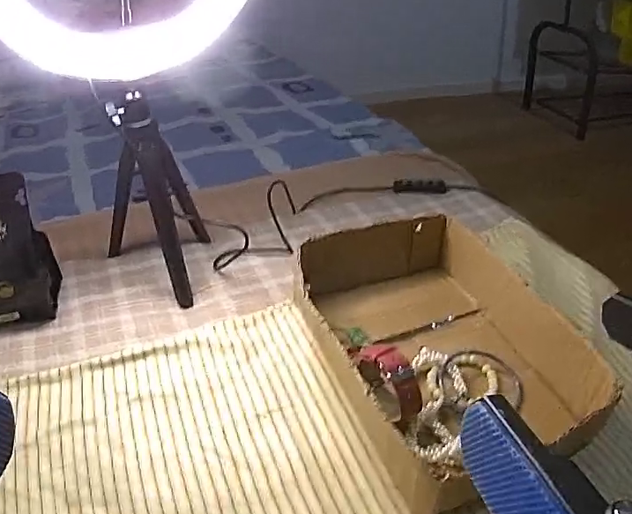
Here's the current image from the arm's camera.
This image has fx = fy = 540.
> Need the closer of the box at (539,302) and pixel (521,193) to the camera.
The box at (539,302).
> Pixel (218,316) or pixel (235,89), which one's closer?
Pixel (218,316).
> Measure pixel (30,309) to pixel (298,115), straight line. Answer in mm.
671 mm.
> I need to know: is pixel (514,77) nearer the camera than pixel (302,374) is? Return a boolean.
False
